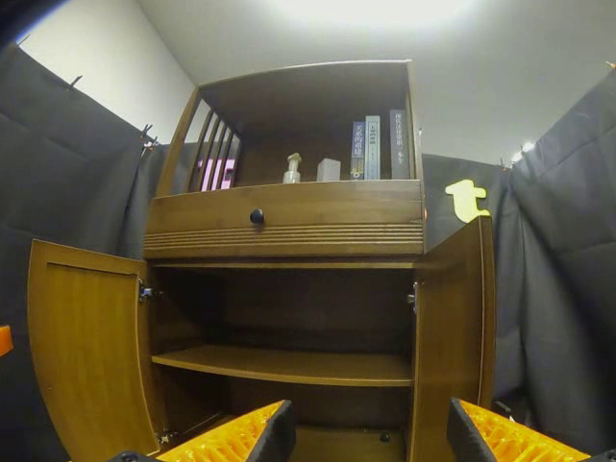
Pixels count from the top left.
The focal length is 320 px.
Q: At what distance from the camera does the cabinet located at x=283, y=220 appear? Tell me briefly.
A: About 52.2 centimeters from the camera.
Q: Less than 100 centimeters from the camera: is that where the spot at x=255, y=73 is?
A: yes
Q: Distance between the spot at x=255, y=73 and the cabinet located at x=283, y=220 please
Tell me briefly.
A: roughly 51.6 centimeters
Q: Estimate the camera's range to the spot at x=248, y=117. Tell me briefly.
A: Its depth is about 92.3 centimeters.
